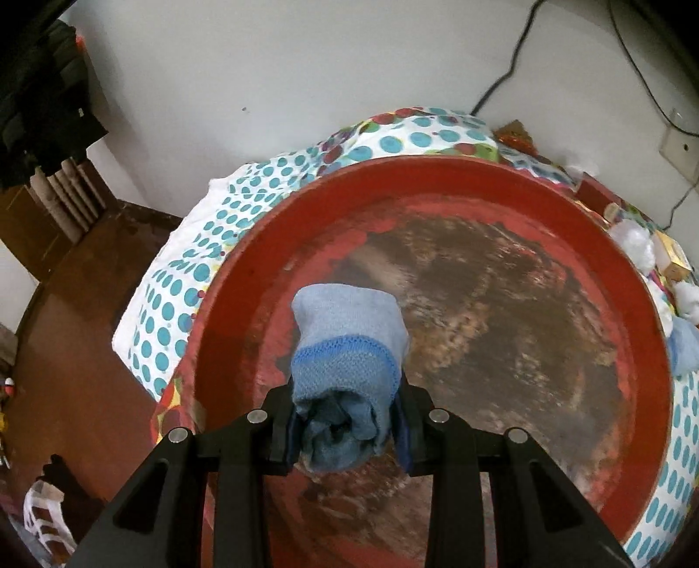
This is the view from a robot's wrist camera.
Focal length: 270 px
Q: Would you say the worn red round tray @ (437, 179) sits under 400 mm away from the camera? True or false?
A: true
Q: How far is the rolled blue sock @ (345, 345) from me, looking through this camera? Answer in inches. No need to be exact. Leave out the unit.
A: 3
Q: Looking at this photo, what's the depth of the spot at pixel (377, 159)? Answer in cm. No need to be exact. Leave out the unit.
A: 19
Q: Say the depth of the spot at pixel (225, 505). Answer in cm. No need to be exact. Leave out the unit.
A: 4
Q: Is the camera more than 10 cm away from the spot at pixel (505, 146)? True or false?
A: true
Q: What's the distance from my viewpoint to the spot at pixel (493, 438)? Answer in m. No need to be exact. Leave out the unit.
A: 0.07
